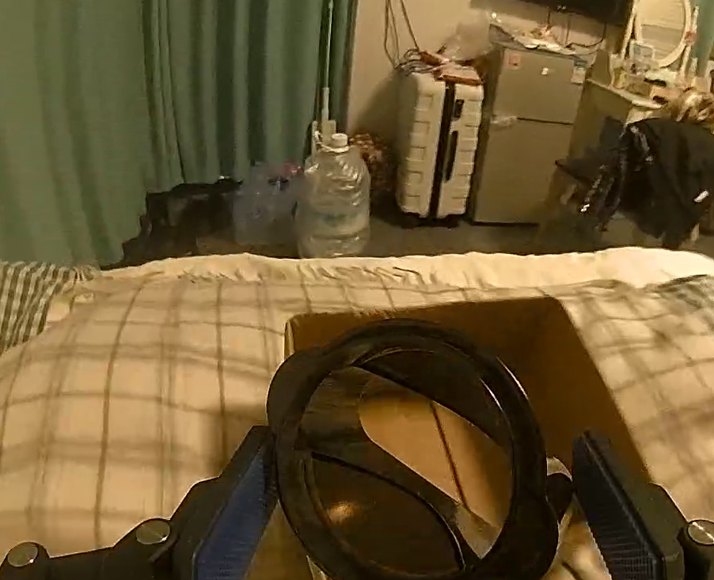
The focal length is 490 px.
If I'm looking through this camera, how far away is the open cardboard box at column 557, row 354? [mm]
~373 millimetres
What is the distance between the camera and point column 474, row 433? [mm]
~395 millimetres
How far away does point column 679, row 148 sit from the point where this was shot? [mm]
~1171 millimetres
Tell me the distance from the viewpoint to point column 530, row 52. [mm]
~1688 millimetres
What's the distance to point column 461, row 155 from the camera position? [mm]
~1874 millimetres
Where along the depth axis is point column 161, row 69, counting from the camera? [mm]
~1891 millimetres
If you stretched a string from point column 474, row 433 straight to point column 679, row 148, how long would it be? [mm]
~1274 millimetres
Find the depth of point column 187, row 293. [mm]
~501 millimetres
